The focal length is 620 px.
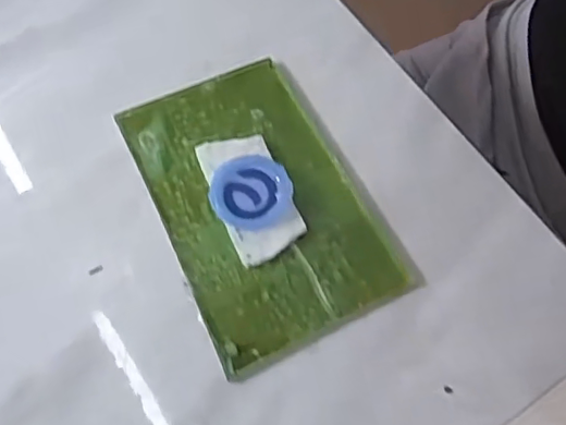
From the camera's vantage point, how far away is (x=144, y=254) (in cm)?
21.5

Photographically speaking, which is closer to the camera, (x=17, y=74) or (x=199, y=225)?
(x=199, y=225)

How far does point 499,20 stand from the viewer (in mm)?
453

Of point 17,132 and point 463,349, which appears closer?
point 463,349

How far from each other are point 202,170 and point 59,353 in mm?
79

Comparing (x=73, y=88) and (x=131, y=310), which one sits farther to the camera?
(x=73, y=88)

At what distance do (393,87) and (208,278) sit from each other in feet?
0.332

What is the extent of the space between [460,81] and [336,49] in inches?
8.61

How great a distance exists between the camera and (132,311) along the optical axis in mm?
208

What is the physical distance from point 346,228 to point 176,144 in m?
0.069

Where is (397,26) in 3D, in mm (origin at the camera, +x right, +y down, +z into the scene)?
(258, -417, 1399)

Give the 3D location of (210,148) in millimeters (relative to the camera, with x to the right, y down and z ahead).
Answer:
(-26, -23, 222)

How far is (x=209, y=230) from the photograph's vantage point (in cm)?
21.3

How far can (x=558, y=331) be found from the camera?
205mm

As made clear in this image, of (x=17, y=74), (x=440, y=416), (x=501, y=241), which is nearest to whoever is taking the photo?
(x=440, y=416)

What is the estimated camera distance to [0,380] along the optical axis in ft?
0.651

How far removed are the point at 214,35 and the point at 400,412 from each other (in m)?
0.157

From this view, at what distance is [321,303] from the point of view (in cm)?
20.6

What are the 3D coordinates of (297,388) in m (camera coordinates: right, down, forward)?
(0.005, 0.056, 0.198)

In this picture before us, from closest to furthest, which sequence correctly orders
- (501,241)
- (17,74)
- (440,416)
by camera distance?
(440,416) → (501,241) → (17,74)

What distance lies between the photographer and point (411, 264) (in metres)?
0.213

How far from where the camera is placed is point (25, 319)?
20.6cm

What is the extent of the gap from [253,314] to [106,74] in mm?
112
